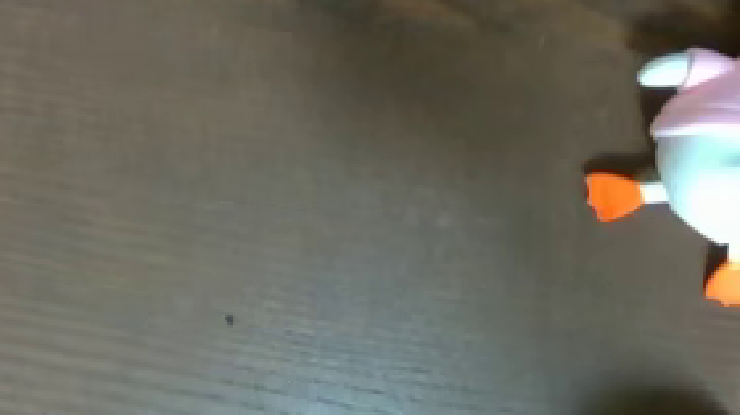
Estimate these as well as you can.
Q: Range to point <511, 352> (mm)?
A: 275mm.
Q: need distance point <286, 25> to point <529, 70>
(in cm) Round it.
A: 8cm.
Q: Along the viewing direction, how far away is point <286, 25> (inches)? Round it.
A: 11in.
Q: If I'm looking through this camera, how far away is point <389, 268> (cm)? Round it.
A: 28cm.
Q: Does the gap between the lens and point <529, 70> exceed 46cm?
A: No.
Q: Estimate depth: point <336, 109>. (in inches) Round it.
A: 11in.
